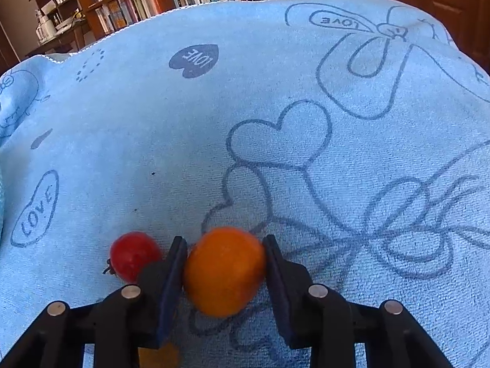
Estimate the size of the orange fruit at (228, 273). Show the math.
Real size ≈ 3.3 cm
Endpoints: (190, 252), (257, 290)
Size in the image = √((257 - 190)² + (290 - 252)²) = 77 px
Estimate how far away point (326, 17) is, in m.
0.282
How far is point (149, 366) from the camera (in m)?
0.086
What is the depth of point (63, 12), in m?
1.657
